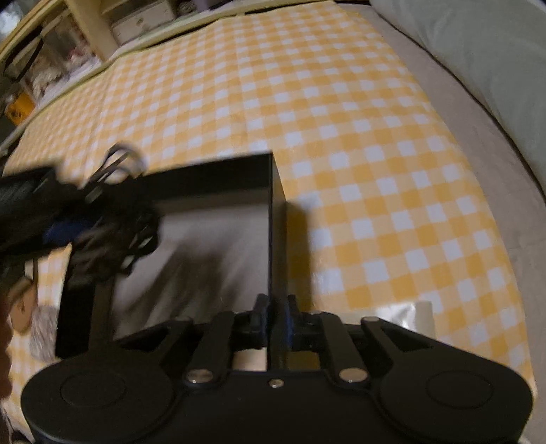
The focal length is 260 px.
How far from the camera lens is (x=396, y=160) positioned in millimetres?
244

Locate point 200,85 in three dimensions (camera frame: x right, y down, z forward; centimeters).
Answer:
(-11.1, -21.1, 35.5)

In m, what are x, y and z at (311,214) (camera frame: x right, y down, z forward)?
(0.034, -0.006, 0.235)

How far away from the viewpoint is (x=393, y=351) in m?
0.060

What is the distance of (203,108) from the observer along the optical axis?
33.0 centimetres

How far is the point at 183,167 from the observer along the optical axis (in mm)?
195

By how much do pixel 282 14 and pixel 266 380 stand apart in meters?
0.594

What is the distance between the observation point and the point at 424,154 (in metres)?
0.241

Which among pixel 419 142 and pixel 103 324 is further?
pixel 419 142

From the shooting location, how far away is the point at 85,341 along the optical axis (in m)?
0.166

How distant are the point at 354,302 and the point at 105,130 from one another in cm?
45.1

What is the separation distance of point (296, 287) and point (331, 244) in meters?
0.048

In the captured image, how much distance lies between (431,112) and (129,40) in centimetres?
72.7

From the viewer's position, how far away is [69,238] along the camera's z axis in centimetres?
14.9

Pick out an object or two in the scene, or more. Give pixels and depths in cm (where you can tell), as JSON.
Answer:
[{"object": "hangers", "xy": [121, 167]}, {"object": "black box", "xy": [273, 210]}, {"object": "white post", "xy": [424, 318], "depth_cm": 16.7}]

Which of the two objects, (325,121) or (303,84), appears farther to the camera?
(303,84)

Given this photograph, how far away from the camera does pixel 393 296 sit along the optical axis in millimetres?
188

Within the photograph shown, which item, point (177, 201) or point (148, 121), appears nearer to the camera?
point (177, 201)
